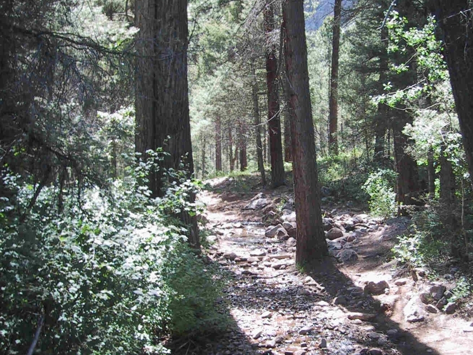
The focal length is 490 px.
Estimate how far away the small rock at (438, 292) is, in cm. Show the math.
Endpoints: (429, 290), (446, 290)
Actual size ≈ 24.5 cm
Size in pixels = 446 − 429 = 17 px
Depth = focal length × actual size ÷ size in pixels = 490 × 24.5 ÷ 17 = 706.2 cm
